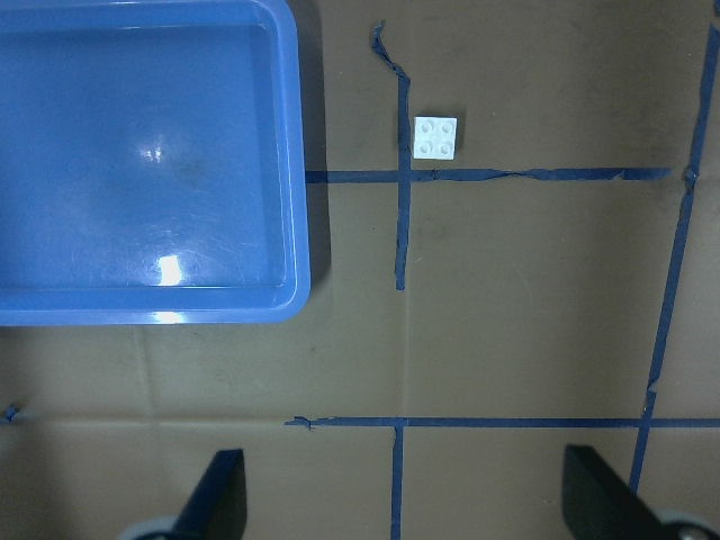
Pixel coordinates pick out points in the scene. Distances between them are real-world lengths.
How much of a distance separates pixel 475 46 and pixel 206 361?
36.5 cm

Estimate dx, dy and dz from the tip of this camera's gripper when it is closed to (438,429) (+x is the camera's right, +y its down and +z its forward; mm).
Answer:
(63, 99, 356)

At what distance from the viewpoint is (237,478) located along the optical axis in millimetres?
139

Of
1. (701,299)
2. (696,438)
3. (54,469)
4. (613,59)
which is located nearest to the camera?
(613,59)

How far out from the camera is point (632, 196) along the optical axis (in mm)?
440

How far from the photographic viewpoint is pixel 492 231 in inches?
17.83

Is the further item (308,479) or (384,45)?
(308,479)

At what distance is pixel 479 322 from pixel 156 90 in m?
0.340

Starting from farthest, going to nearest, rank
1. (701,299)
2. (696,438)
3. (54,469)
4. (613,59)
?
(54,469)
(696,438)
(701,299)
(613,59)

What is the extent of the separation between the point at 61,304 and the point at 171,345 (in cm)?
10.1

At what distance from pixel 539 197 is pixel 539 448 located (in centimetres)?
25.2

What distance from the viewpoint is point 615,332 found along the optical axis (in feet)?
1.572

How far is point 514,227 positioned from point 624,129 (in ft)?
0.379

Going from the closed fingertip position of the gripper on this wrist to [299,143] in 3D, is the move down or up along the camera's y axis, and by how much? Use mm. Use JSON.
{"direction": "up", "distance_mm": 155}

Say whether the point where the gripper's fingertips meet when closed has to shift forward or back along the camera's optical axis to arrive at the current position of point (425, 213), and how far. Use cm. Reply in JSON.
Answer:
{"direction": "forward", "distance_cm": 28.9}

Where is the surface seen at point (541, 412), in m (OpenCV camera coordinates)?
(0.174, 0.138, 0.507)

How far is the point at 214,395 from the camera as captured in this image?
0.512 metres

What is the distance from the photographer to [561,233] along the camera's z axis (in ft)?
1.481

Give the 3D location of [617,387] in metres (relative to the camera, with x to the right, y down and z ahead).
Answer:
(0.242, 0.112, 0.497)

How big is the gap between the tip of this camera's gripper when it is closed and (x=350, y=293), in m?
0.317

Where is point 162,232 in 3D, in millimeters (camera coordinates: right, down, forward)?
(-176, -33, 461)

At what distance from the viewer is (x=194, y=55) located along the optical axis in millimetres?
414

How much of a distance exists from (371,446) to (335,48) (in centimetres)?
36.9

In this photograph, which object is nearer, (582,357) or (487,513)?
(582,357)

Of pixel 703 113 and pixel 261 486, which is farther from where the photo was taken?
pixel 261 486

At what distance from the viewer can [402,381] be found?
0.501 m

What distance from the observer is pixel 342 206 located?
44.9 cm
